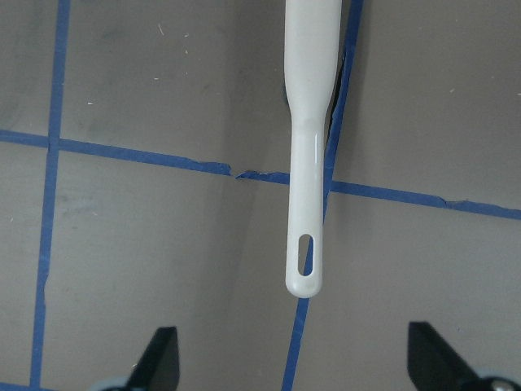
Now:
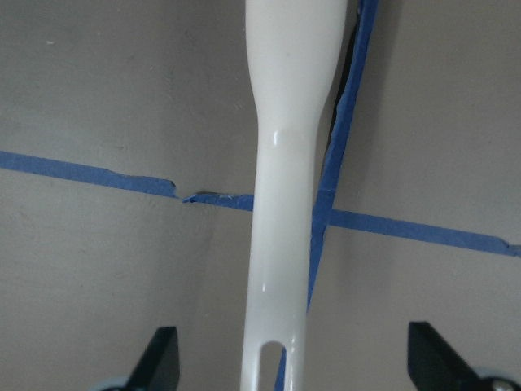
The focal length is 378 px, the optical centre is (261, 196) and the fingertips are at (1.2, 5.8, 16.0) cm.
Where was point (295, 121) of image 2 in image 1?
[314, 113]
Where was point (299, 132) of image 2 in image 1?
[316, 121]
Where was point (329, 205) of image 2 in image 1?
[330, 178]
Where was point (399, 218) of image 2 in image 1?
[374, 185]
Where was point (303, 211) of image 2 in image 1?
[319, 171]
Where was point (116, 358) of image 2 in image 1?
[184, 294]
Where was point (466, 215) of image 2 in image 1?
[416, 182]
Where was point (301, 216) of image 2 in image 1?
[319, 174]
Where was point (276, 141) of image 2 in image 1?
[303, 126]
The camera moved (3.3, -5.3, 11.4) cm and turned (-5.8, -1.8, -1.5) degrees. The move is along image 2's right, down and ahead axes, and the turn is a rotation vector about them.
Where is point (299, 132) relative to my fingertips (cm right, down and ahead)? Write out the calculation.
In image 1: (316, 121)
Lens distortion: small
With the camera's turn undone = (316, 121) rotated by (5.8, 1.8, 1.5) degrees = (332, 81)
Disparity in y = 81 - 132 = -51 px
Pixels from centre = 81 - 196 = -115 px
Depth = (focal length * move down - pixels from centre * move ahead) / disparity = (378 * (-5.3) - (-115) * 11.4) / (-51) = (-2003.4 - (-1311)) / (-51) = -692.4 / (-51) = 13.6 cm
Right of the camera = (x - centre x) * depth / focal length = (299 - 261) * 13.6 / 378 = 1.4 cm
Down from the camera = (y - centre y) * depth / focal length = (132 - 196) * 13.6 / 378 = -2.3 cm
From the fingertips = (right, down, depth) - fingertips = (1.4, -2.3, 13.6) - (1.2, 5.8, 16.0) = (0.2, -8.1, -2.4) cm
Would closing now pinch that exact spot? no
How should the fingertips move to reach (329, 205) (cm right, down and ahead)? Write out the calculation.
In image 1: (330, 178)
Lens distortion: small
With the camera's turn undone = (330, 178) rotated by (5.8, 1.8, 1.5) degrees = (344, 141)
Disparity in y = 141 - 205 = -64 px
Pixels from centre = 141 - 196 = -55 px
Depth = (focal length * move down - pixels from centre * move ahead) / disparity = (378 * (-5.3) - (-55) * 11.4) / (-64) = (-2003.4 - (-627)) / (-64) = -1376.4 / (-64) = 21.5 cm
Right of the camera = (x - centre x) * depth / focal length = (329 - 261) * 21.5 / 378 = 3.9 cm
Down from the camera = (y - centre y) * depth / focal length = (205 - 196) * 21.5 / 378 = 0.5 cm
From the fingertips = (right, down, depth) - fingertips = (3.9, 0.5, 21.5) - (1.2, 5.8, 16.0) = (2.7, -5.3, 5.5) cm
Would closing now pinch that exact spot? no
